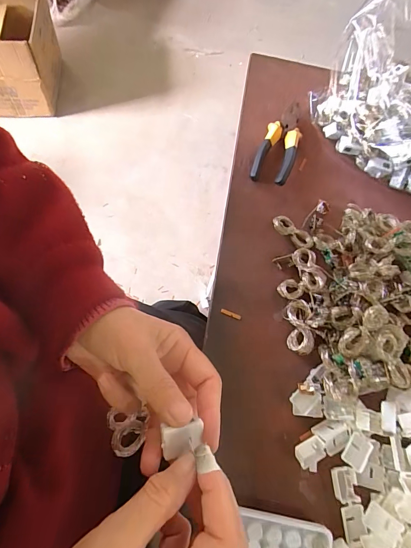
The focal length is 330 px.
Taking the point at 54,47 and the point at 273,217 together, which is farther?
the point at 54,47

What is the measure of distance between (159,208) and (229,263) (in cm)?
92.2

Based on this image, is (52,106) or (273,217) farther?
(52,106)

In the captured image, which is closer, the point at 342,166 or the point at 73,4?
the point at 342,166

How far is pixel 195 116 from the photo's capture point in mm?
1475

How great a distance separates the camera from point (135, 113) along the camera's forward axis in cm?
140.6

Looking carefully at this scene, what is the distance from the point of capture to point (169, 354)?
9.81 inches

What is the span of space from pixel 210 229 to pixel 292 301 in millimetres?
882

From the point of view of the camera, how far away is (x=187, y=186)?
1300 mm

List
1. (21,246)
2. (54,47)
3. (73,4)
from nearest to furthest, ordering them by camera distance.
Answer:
(21,246) → (54,47) → (73,4)

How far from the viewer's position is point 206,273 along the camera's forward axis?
3.771ft

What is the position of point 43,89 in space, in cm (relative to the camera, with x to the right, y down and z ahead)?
(-60.6, -69.0, 121.6)

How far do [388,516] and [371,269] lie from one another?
0.218 m

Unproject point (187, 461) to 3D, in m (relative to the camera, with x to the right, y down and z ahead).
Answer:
(-0.011, 0.110, 0.198)

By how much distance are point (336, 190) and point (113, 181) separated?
103.4 cm

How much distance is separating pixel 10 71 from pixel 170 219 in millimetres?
758

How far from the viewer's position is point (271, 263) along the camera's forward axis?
383 millimetres

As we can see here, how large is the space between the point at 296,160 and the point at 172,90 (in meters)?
1.362

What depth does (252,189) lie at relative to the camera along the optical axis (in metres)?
0.422

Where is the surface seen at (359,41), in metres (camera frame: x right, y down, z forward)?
(0.177, -0.266, 0.374)

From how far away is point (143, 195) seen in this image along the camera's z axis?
1274mm

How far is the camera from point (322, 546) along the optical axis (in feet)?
0.899

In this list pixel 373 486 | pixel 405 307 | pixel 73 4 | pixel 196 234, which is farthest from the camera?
pixel 73 4
